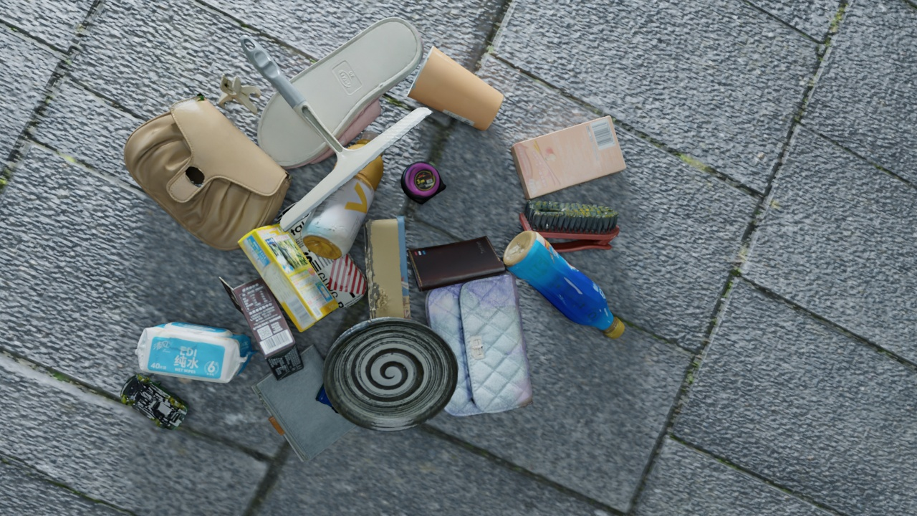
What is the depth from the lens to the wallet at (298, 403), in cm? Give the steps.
Opposite edges: (269, 374), (323, 450)
True size parallel to the image plane ≈ 13.0 cm
Apparent size = √((323 − 269)² + (450 − 374)²) = 93 px
Focal length ≈ 660 px
Distance = focal length × true size / apparent size = 660 × 13.0 / 93 = 92.3 cm
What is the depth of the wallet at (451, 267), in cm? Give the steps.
Opposite edges: (412, 271), (496, 253)
True size parallel to the image plane ≈ 12.0 cm
Apparent size = √((496 − 412)² + (271 − 253)²) = 86 px
Distance = focal length × true size / apparent size = 660 × 12.0 / 86 = 92.1 cm
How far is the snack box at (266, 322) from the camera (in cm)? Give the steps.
Opposite edges: (220, 277), (278, 380)
True size parallel to the image plane ≈ 15.5 cm
Apparent size = √((278 − 220)² + (380 − 277)²) = 118 px
Distance = focal length × true size / apparent size = 660 × 15.5 / 118 = 86.7 cm
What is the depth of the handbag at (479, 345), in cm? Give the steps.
Opposite edges: (467, 281), (492, 413)
True size parallel to the image plane ≈ 19.0 cm
Apparent size = √((492 − 467)² + (413 − 281)²) = 134 px
Distance = focal length × true size / apparent size = 660 × 19.0 / 134 = 93.6 cm
